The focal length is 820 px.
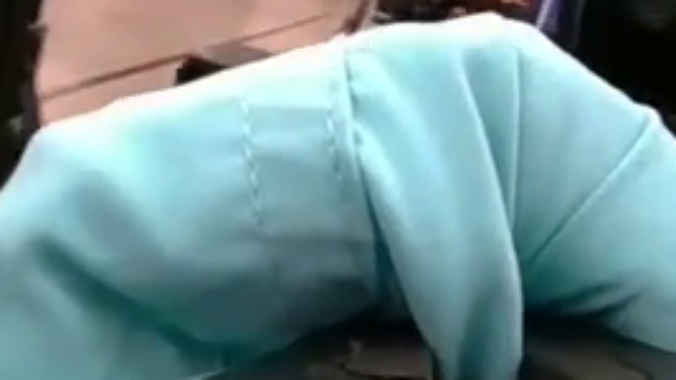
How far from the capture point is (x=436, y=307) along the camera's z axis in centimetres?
7.4

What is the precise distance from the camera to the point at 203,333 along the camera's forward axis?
0.254 feet

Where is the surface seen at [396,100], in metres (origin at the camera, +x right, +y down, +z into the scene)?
(0.005, -0.008, 0.075)

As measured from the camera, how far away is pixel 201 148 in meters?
0.075

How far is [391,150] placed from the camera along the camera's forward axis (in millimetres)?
74

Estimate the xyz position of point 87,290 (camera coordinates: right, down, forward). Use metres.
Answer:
(-0.022, 0.009, 0.074)

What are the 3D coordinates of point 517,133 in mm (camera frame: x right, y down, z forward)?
(17, -5, 77)

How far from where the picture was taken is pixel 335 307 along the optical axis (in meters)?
0.077

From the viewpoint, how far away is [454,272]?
0.074 meters

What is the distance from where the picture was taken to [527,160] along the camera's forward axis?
7.8cm

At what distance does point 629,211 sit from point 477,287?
0.017 metres

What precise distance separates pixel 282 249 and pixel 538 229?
25 mm

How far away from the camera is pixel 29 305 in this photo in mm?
73

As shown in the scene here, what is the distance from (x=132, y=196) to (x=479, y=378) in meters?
0.036

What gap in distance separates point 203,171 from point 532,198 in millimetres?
31

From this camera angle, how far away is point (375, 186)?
2.88 inches
